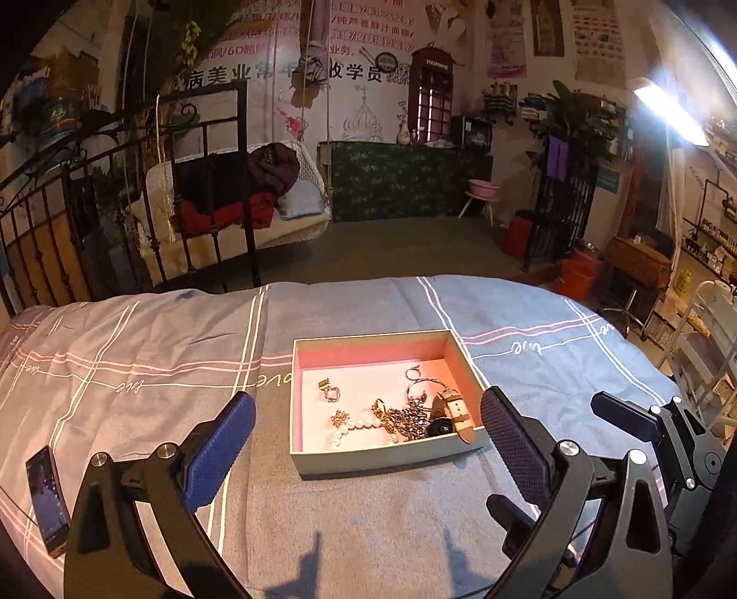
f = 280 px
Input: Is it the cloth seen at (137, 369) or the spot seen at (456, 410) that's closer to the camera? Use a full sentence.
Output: In the depth comparison of the cloth seen at (137, 369) and the spot seen at (456, 410), the closer one is the spot seen at (456, 410).
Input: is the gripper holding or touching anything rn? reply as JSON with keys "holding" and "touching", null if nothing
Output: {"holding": null, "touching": null}
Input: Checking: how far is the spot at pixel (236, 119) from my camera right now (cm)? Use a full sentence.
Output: The spot at pixel (236, 119) sits 66.2 cm from the camera.
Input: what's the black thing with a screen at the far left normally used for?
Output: calls, messages and apps
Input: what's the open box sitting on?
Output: blue-grey fabric with white and pink lines
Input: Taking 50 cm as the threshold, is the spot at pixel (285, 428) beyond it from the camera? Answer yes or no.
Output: no
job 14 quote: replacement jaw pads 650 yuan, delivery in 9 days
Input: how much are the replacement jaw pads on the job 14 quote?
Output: 650 yuan
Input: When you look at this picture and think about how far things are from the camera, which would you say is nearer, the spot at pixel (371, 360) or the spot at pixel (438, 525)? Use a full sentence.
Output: Between the spot at pixel (371, 360) and the spot at pixel (438, 525), the one more in the foreground is the spot at pixel (438, 525).
